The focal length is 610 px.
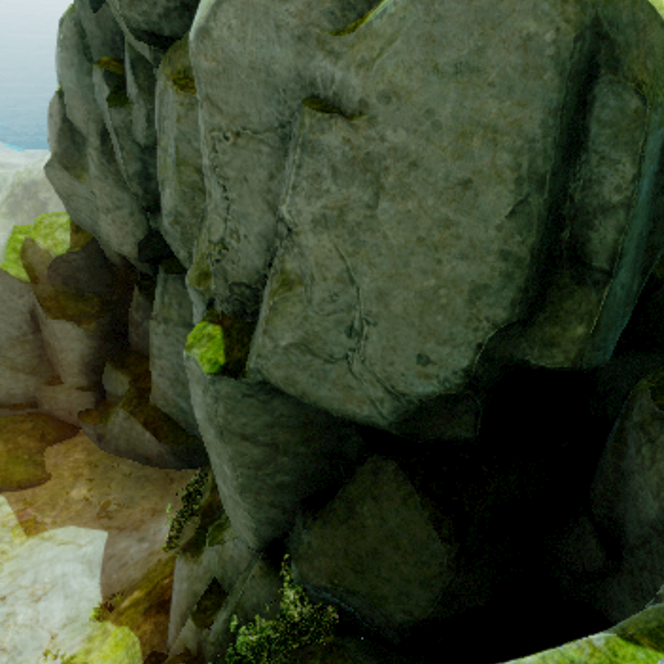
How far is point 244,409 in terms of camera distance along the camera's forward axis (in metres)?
7.92

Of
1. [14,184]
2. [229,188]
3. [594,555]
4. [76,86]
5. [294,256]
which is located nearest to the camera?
[294,256]

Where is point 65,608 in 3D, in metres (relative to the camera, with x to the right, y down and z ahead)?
(-7.08, 7.58, 17.80)

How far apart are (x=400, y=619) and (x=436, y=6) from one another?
6964mm

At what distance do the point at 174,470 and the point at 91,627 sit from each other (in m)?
5.65

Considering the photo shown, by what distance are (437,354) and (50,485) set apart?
60.5 feet

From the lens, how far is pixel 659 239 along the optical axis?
20.4ft

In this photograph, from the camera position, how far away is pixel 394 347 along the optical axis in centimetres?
642

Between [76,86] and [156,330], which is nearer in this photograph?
[76,86]

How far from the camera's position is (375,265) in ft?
20.3

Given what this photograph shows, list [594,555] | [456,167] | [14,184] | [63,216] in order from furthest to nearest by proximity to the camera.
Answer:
[14,184], [63,216], [594,555], [456,167]

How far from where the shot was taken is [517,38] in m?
4.88

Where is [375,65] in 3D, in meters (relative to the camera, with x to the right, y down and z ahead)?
(0.42, -2.35, 5.47)

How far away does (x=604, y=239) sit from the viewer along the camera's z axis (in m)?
5.64

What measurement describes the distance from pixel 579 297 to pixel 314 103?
328 centimetres

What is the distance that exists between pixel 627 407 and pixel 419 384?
3.47 m

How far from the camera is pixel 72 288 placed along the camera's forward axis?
22.4 meters

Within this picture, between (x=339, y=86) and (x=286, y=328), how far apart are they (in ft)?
8.45

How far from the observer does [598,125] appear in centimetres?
528

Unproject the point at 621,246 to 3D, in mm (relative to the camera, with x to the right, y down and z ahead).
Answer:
(2863, -848, 5616)

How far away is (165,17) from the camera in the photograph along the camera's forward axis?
1003cm

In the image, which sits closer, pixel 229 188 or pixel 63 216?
pixel 229 188

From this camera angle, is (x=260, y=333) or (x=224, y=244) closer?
(x=260, y=333)
